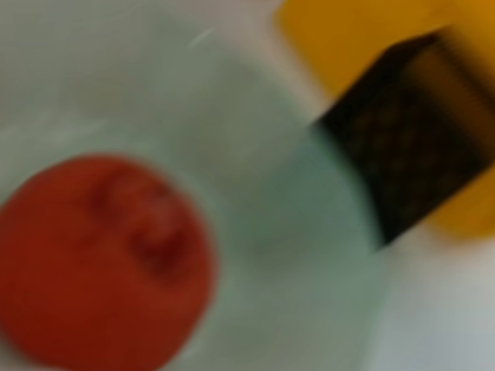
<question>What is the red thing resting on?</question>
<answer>It appears to be on a pale, greenish-grey round plate or dish.</answer>
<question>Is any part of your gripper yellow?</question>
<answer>Yes, it is.</answer>
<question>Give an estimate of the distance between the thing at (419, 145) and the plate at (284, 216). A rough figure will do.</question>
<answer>Best guess: 8 cm.</answer>
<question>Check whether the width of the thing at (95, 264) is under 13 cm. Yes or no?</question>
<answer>yes</answer>
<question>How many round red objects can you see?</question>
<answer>There is one round red object.</answer>
